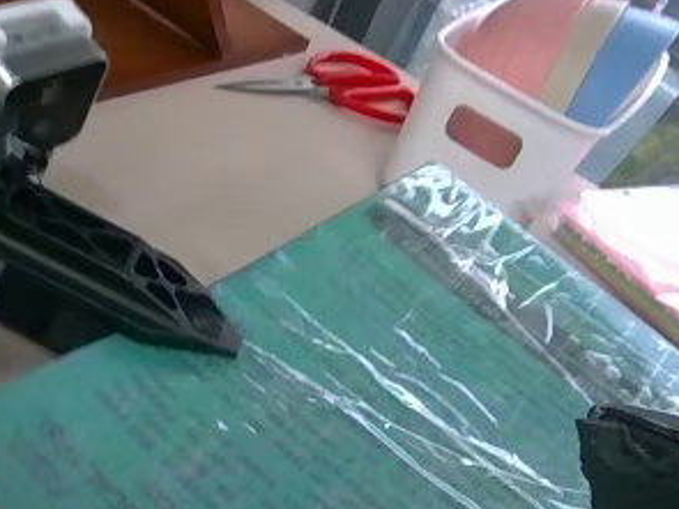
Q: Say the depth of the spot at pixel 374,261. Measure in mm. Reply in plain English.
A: The depth is 307 millimetres.
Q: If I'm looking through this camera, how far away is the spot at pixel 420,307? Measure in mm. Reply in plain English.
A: 289 millimetres.
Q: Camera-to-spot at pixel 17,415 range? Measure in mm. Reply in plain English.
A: Roughly 194 millimetres.
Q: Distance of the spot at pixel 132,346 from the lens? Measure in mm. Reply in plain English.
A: I'd estimate 232 millimetres.
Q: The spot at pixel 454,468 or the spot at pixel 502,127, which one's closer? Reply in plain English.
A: The spot at pixel 454,468.
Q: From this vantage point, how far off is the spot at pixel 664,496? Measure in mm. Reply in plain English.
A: I'd say 87 millimetres.
